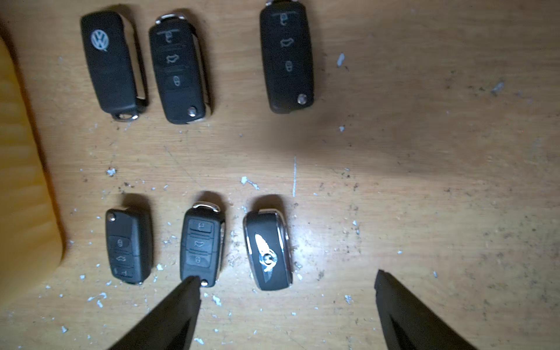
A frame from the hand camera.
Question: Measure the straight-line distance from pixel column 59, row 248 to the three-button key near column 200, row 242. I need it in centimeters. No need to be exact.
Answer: 14 centimeters

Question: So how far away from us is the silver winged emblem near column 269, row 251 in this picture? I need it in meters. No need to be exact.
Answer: 0.15 meters

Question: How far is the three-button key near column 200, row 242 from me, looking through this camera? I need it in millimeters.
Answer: 156 millimeters

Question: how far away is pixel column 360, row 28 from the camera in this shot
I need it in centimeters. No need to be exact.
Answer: 14 centimeters

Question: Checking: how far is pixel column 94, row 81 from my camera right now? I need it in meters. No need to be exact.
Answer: 0.14 meters

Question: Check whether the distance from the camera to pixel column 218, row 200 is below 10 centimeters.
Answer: no

